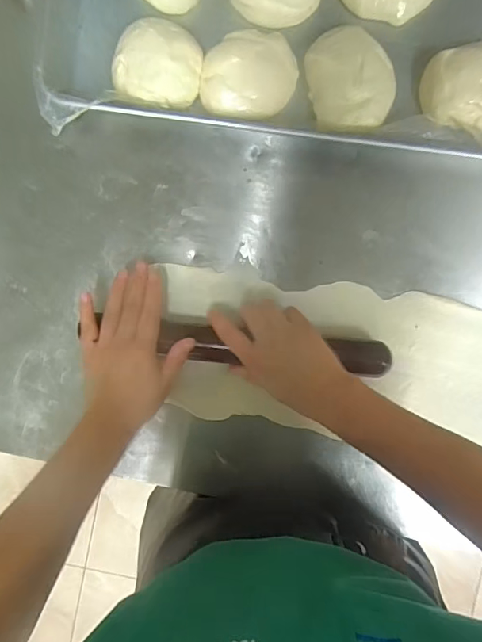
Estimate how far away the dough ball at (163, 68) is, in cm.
46.0
